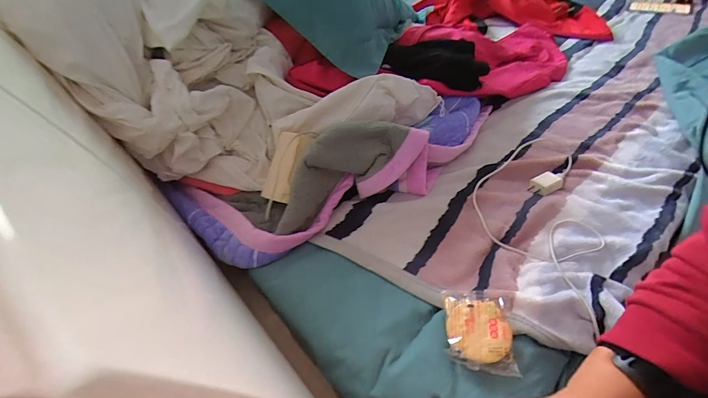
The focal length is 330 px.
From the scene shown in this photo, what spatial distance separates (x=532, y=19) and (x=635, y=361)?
3.540 feet

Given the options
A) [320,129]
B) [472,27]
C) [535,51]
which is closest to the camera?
[320,129]

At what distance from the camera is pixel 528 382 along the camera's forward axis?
0.373 metres

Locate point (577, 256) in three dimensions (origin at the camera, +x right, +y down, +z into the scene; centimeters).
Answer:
(33.0, 8.5, 49.3)

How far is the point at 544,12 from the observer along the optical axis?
103.8 cm

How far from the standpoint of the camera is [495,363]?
0.375m

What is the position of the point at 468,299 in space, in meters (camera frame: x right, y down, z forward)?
(0.150, 0.131, 0.436)

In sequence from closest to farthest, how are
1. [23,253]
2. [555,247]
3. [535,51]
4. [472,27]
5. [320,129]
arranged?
[23,253], [555,247], [320,129], [535,51], [472,27]

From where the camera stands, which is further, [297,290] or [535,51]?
[535,51]

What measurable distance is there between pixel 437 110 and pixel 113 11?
1.847ft

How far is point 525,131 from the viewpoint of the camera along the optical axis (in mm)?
694

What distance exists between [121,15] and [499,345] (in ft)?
2.341

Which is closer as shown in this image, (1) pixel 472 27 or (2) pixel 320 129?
(2) pixel 320 129

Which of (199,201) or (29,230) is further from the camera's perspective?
(199,201)

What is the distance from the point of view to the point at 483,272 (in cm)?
47.9

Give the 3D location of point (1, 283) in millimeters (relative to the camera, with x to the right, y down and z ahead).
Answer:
(-399, 96, 378)

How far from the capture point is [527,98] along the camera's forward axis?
30.53 inches

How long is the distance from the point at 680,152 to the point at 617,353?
22.98 inches

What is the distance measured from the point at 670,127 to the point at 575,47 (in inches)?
14.68

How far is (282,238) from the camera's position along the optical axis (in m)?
0.525

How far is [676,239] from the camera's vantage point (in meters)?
0.518

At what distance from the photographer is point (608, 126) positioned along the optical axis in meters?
0.673

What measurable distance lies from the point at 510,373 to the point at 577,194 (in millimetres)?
349
